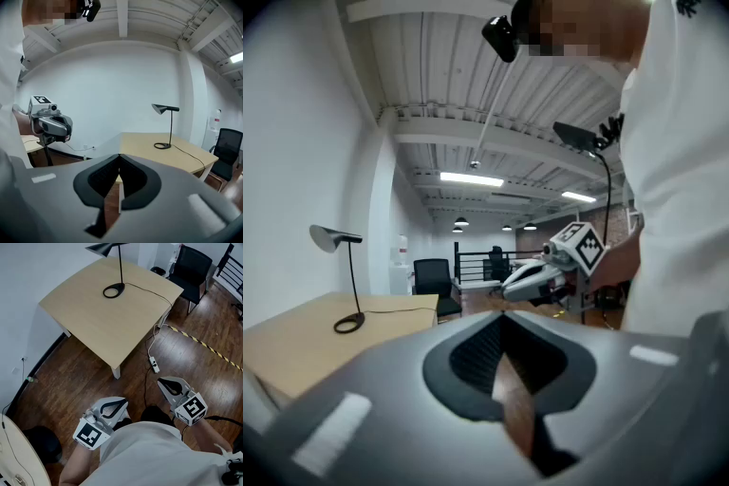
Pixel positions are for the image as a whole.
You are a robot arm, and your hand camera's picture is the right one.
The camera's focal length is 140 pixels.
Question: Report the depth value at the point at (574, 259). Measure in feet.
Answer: ~0.8 feet

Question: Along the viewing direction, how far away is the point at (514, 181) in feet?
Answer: ~11.6 feet

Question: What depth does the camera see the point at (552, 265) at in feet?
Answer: ~0.8 feet

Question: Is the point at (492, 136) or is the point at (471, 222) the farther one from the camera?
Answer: the point at (471, 222)

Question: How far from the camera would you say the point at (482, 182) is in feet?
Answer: ~8.0 feet

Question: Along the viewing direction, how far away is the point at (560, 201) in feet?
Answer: ~14.3 feet

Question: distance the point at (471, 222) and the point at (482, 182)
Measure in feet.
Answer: ~7.1 feet

